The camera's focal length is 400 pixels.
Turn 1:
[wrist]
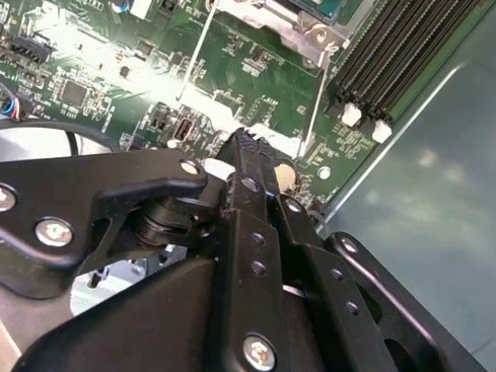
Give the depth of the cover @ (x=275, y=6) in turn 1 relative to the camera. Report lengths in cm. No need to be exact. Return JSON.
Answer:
{"answer_cm": 18}
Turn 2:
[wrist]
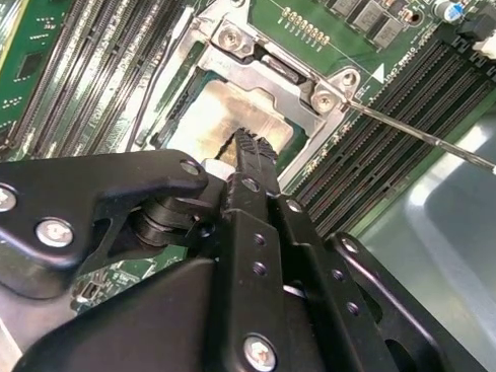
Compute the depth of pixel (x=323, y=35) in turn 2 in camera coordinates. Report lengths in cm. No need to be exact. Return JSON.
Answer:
{"answer_cm": 16}
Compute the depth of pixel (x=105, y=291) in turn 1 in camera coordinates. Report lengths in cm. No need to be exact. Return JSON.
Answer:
{"answer_cm": 17}
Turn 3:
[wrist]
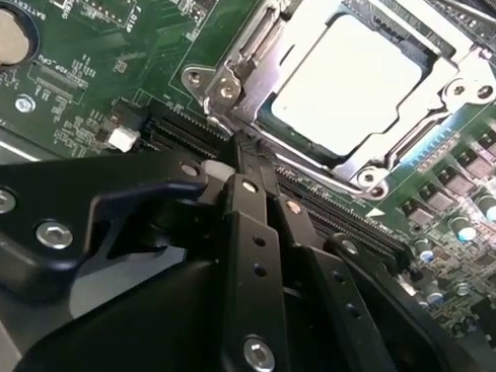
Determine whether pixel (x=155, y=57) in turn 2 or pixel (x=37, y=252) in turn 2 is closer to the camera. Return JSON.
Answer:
{"answer": "pixel (x=37, y=252) in turn 2"}
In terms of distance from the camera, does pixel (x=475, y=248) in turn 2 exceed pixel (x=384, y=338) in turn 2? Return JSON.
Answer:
{"answer": true}
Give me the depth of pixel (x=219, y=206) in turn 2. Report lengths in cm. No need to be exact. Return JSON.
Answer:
{"answer_cm": 12}
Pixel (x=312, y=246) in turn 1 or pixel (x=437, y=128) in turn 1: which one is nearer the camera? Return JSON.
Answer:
{"answer": "pixel (x=312, y=246) in turn 1"}
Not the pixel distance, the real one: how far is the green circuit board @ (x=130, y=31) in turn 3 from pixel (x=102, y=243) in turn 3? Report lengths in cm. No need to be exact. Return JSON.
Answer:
{"answer_cm": 9}
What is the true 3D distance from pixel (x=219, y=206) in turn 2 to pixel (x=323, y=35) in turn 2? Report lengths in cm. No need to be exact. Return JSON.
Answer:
{"answer_cm": 9}
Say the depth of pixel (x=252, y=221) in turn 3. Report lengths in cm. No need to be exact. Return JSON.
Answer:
{"answer_cm": 10}
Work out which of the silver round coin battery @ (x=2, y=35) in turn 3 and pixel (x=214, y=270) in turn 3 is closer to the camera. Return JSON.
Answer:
{"answer": "pixel (x=214, y=270) in turn 3"}
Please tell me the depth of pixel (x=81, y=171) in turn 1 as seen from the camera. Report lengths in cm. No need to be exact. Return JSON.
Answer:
{"answer_cm": 9}
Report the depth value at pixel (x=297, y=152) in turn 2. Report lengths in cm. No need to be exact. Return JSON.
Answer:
{"answer_cm": 18}
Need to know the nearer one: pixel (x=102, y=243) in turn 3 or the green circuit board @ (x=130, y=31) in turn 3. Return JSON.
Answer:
{"answer": "pixel (x=102, y=243) in turn 3"}
